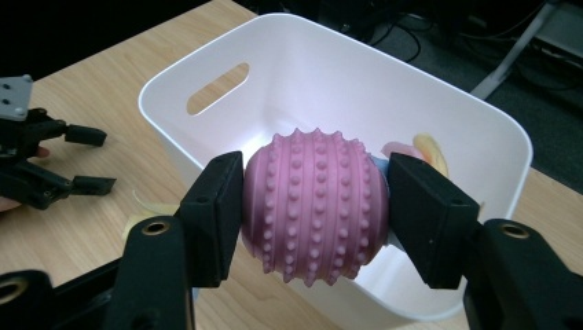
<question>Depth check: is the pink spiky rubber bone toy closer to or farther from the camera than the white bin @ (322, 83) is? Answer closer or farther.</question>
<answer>closer</answer>
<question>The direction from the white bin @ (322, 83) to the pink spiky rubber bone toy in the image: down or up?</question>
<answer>down</answer>
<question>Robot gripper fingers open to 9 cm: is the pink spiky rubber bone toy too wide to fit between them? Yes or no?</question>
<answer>No.</answer>
